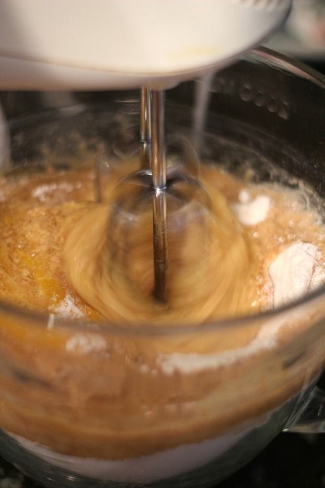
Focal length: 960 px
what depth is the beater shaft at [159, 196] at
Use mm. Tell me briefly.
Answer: 594 mm or so.
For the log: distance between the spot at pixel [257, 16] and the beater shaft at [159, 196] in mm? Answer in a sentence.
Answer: My estimate is 167 mm.
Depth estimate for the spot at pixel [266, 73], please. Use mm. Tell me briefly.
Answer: Looks like 663 mm.
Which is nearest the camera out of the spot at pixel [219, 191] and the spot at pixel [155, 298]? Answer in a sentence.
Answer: The spot at pixel [155, 298] is in front.
